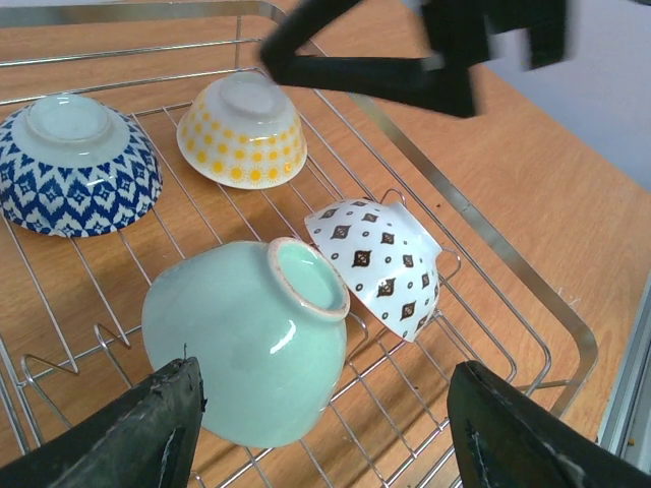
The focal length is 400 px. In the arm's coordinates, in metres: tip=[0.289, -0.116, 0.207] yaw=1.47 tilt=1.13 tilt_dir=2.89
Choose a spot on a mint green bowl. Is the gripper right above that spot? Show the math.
Mint green bowl: at (258, 309)
Going straight down, the gripper lands at: (230, 478)
Error right in the picture: about -0.010 m (measured in the arm's xy plane; from this camera angle, the point appears right of the landing spot)
Error up in the picture: about 0.054 m
Picture right, in the arm's axes = (cos(yaw), sin(yaw)) = (cos(1.47), sin(1.47)) = (0.101, 0.995)
Picture up, in the arm's axes = (-sin(yaw), cos(yaw)) = (-0.995, 0.101)
Move = error right * picture right + error up * picture up = -0.010 * (0.101, 0.995) + 0.054 * (-0.995, 0.101) = (-0.055, -0.004) m
New position = tip + move = (0.289, -0.116) + (-0.055, -0.004) = (0.234, -0.120) m
Distance to move = sqrt((-0.055)^2 + (-0.004)^2) = 0.055 m
Lined up (within 0.02 m)? 0.055 >= 0.02, so no
